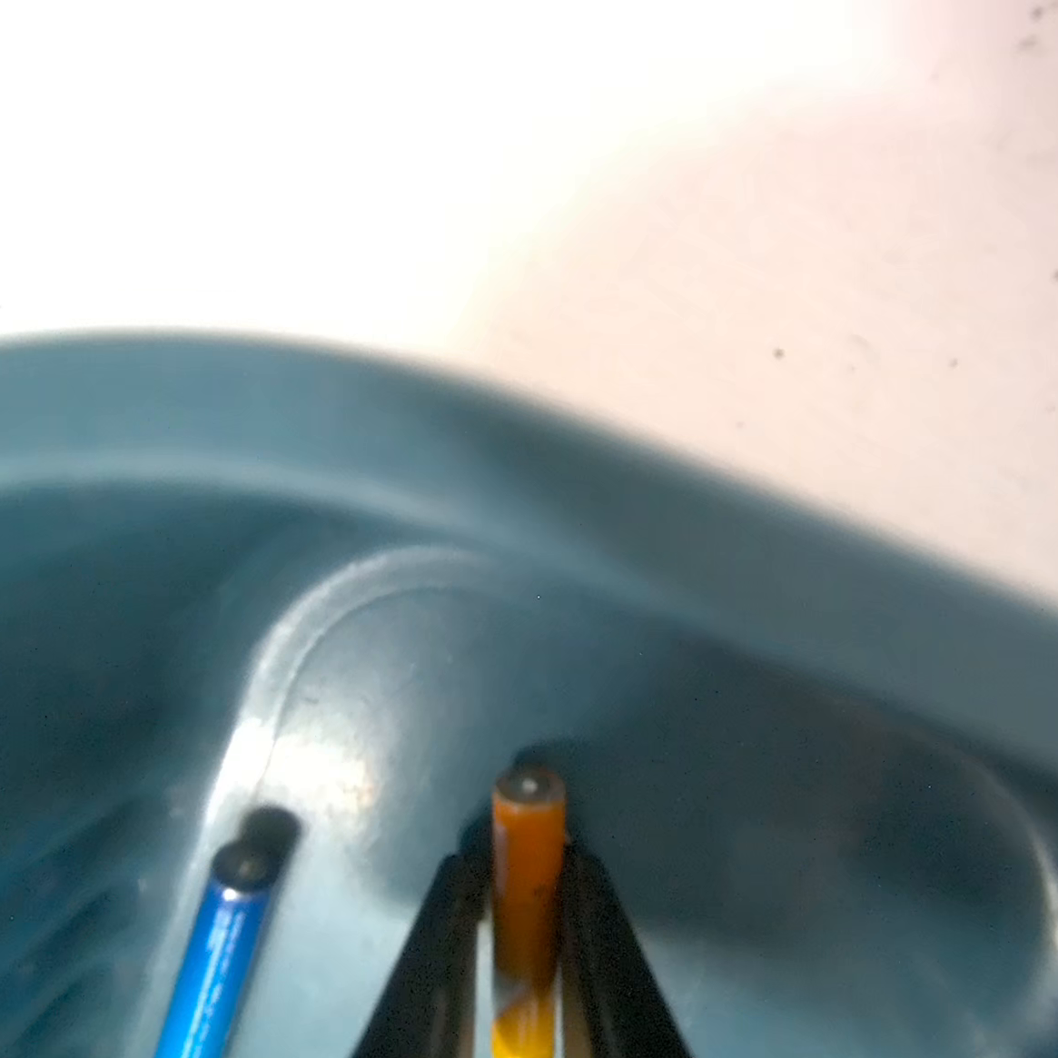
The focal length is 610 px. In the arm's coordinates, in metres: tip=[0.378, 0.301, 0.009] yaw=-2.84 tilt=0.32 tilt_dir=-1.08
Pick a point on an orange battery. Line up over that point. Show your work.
Orange battery: pixel (527, 934)
Where the gripper would land: (506, 892)
Offset right in the image ≈ 0.004 m
Offset up in the image ≈ 0.000 m
Image right, in the arm's axes = (cos(yaw), sin(yaw)) = (cos(-2.84), sin(-2.84)) = (-0.955, -0.297)
Image up, in the arm's axes = (-sin(yaw), cos(yaw)) = (0.297, -0.955)
Move = offset right × image right + offset up × image up = 0.004 × (-0.955, -0.297) + 0.000 × (0.297, -0.955) = (-0.004, -0.001) m
Target = tip + move = (0.378, 0.301) + (-0.004, -0.001) = (0.374, 0.300) m
Distance to move = √((-0.004)² + (-0.001)²) = 0.004 m
Lined up before the move (within 0.02 m)? 0.004 < 0.02, so yes
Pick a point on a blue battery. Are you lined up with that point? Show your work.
Blue battery: pixel (215, 964)
Where the gripper would land: (506, 892)
Offset right in the image ≈ -0.042 m
Offset up in the image ≈ -0.008 m
Image right, in the arm's axes = (cos(yaw), sin(yaw)) = (cos(-2.84), sin(-2.84)) = (-0.955, -0.297)
Image up, in the arm's axes = (-sin(yaw), cos(yaw)) = (0.297, -0.955)
Move = offset right × image right + offset up × image up = -0.042 × (-0.955, -0.297) + (-0.008) × (0.297, -0.955) = (0.038, 0.020) m
Target = tip + move = (0.378, 0.301) + (0.038, 0.020) = (0.416, 0.321) m
Distance to move = √(0.038² + 0.020²) = 0.043 m
Lined up (within 0.02 m)? 0.043 ≥ 0.02, so no
